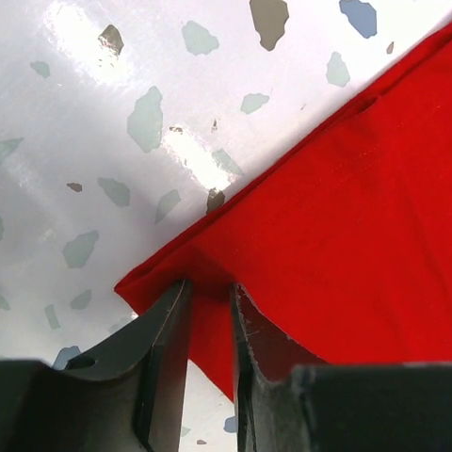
To grab the red cloth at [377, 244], do I steer left or right? Right
What is the forward (approach-axis) distance from the jaw tips to the red cloth? 2.9 cm
